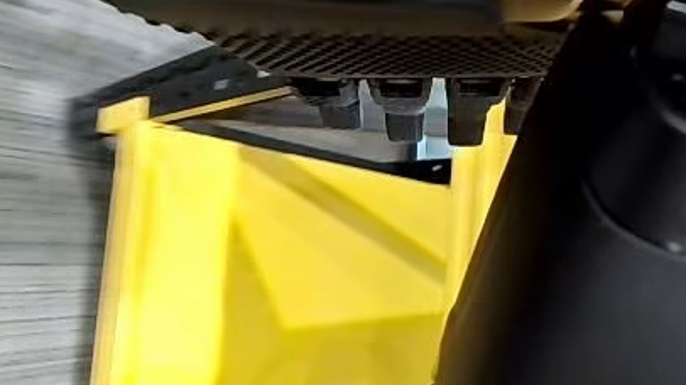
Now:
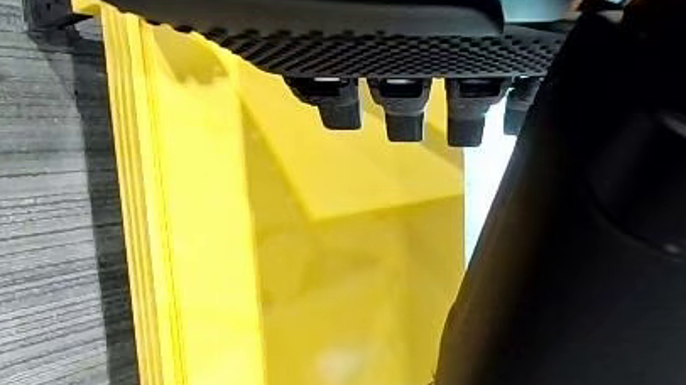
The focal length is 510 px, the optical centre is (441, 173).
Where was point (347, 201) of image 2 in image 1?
[321, 315]
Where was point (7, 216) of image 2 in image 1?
[2, 302]
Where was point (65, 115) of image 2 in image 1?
[79, 213]
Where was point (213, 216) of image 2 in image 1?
[186, 322]
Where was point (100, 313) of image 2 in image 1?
out of view
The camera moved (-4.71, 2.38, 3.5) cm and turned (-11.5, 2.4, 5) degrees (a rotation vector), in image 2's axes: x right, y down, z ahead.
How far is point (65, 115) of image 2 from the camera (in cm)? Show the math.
Same point in image 1: (79, 213)
Lens distortion: small
Corrected for the turn = (79, 213) rotated by (11.5, -2.4, -5) degrees = (47, 143)
Shift in y = 143 - 115 = 28 px
Pixels from centre = 143 - 173 = -30 px
Depth = (focal length * move down - pixels from centre * move ahead) / shift = (510 * 2.38 - (-30) * 3.5) / 28 = (1213.8 - (-105)) / 28 = 1318.8 / 28 = 47.1 cm
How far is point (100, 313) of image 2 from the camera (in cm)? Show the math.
Same point in image 1: out of view, so can't triangulate
Estimated depth: about 51.7 cm
